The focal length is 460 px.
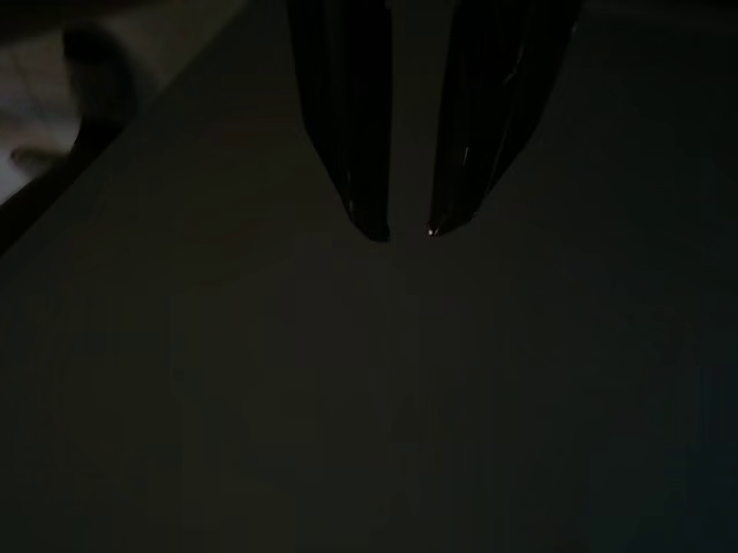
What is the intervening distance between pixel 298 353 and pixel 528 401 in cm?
10.7

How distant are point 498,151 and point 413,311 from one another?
15.7 centimetres

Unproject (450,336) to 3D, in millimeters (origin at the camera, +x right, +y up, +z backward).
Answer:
(39, -25, -224)

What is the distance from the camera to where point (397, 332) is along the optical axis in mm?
223

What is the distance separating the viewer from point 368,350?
0.709ft

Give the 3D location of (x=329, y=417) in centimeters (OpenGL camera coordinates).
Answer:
(-1.7, -5.6, -19.5)

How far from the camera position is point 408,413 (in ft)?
0.651

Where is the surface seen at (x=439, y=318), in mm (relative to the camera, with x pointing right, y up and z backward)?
(35, -16, -230)

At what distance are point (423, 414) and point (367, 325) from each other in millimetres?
51

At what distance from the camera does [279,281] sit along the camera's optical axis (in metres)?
0.238

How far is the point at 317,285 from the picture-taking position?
0.238m

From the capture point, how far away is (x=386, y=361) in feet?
0.701

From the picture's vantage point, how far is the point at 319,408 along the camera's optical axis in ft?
0.647

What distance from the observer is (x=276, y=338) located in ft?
0.714

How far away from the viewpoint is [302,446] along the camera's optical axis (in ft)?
0.611
